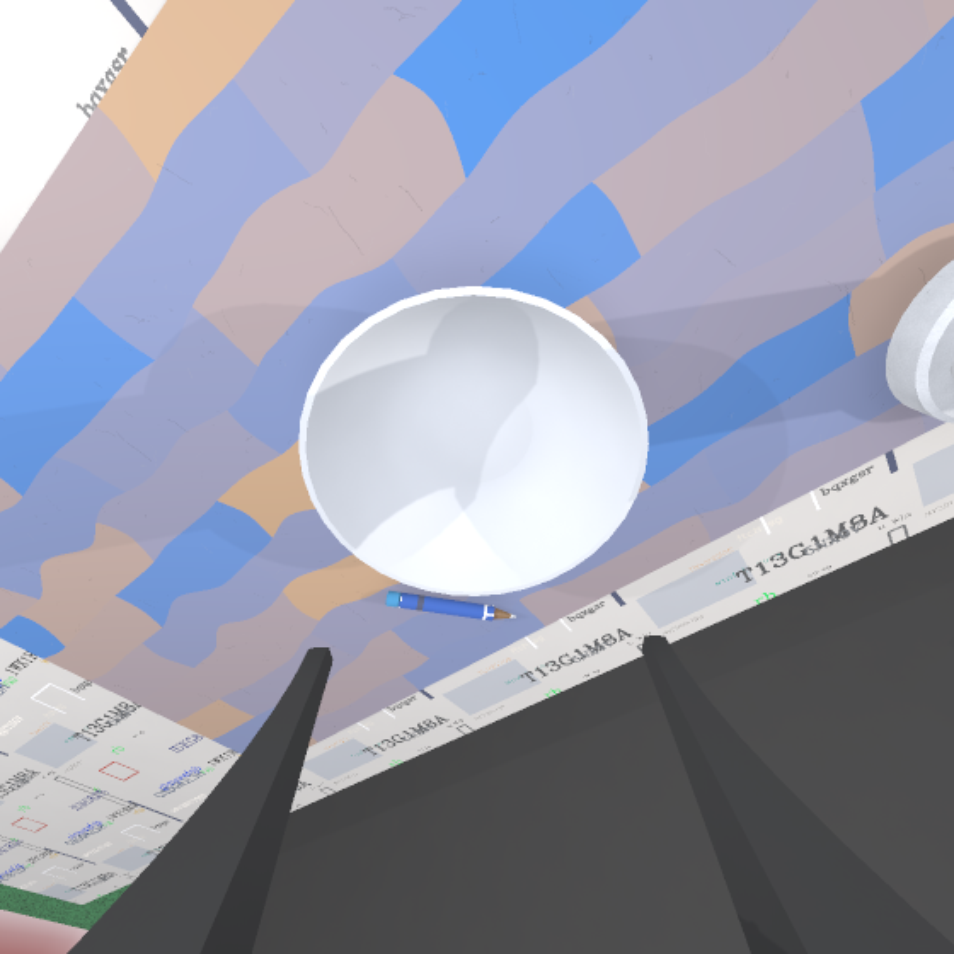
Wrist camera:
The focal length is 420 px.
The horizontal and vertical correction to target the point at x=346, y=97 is 5 centimetres left and 14 centimetres up.
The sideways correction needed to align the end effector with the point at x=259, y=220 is 9 centimetres left.
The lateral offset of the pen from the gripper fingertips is 2 centimetres left.
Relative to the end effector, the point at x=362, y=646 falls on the left.
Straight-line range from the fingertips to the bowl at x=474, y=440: 13 centimetres.
